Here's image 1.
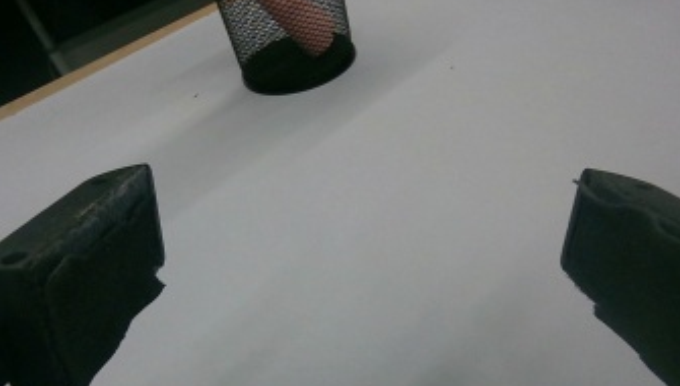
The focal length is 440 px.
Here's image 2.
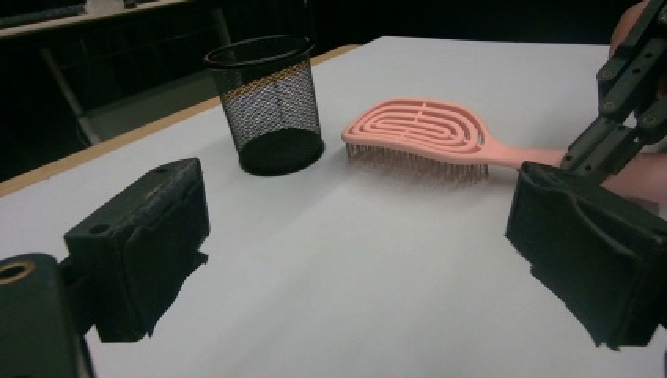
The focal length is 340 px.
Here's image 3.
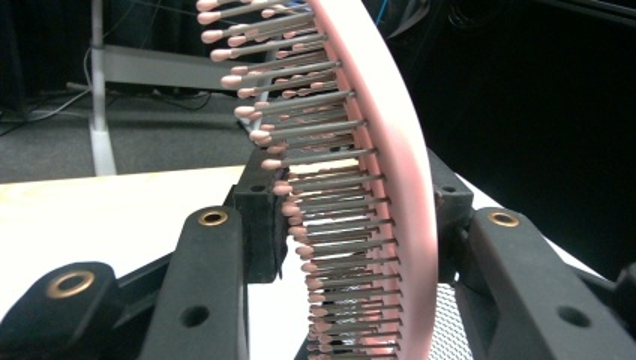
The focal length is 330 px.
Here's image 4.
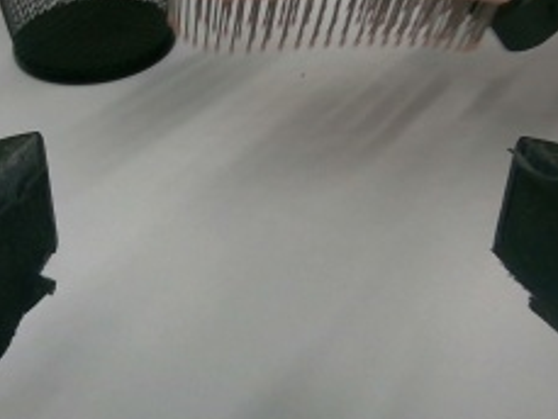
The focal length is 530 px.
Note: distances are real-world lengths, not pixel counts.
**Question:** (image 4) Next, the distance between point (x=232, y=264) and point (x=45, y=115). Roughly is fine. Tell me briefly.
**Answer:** Roughly 12 cm in a straight line.

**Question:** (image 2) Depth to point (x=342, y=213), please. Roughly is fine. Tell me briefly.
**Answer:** Close to 25 cm.

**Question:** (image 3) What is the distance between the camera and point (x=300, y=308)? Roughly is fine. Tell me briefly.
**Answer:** Estimated at 25 cm.

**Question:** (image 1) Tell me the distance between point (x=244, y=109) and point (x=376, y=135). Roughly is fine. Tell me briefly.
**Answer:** About 10 cm apart.

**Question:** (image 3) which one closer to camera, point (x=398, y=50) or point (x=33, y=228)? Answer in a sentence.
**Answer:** The nearer one is point (x=33, y=228).

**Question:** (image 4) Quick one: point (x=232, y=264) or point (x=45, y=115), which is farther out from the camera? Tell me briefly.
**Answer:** Point (x=45, y=115), by depth.

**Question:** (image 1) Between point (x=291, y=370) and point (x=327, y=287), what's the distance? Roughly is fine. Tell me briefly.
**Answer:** About 4 cm, straight-line.

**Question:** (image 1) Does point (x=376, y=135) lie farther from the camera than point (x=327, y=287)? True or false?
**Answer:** true

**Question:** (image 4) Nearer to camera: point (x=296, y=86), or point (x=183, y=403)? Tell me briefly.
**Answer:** Point (x=183, y=403).

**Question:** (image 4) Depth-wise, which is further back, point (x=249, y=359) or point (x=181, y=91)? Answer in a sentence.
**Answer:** Point (x=181, y=91), it's more distant.

